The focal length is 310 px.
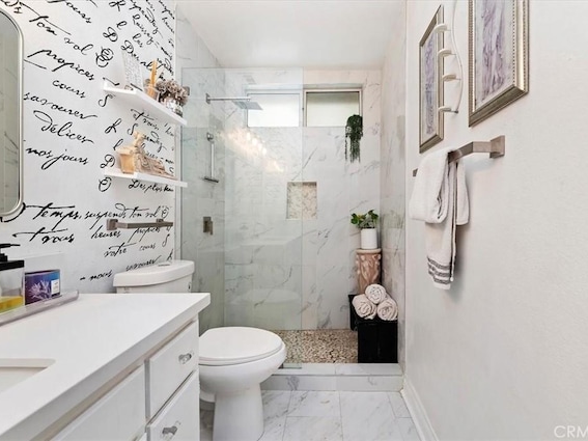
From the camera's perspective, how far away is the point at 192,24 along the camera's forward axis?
90.2 inches

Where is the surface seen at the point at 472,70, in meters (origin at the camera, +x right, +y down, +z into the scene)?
(0.62, -0.52, 1.05)

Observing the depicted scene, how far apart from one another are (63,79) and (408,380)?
2.29 m

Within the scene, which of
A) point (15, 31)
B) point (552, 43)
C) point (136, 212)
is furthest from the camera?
point (136, 212)

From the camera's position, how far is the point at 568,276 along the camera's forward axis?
0.61 m

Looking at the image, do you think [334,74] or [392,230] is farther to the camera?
[334,74]

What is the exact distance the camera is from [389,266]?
245cm

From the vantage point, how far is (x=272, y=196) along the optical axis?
237 cm

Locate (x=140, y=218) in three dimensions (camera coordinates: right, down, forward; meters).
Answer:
(-0.83, -0.01, 1.73)

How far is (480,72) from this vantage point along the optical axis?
3.25 ft

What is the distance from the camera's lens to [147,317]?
862 mm

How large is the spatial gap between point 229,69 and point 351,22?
1053mm

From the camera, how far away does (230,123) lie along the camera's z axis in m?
2.40

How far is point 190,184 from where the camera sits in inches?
87.7

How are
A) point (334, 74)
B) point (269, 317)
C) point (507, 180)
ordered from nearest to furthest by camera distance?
point (507, 180) → point (269, 317) → point (334, 74)

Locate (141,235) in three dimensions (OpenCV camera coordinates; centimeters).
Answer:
(-84, 8, 175)

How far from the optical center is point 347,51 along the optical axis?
2.59 m

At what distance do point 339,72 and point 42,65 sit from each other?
2438mm

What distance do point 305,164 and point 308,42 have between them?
3.33ft

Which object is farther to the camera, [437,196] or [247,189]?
[247,189]

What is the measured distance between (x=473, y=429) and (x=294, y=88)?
2.24m

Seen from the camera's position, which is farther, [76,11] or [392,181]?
[392,181]

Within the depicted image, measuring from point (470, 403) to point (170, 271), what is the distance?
140 centimetres
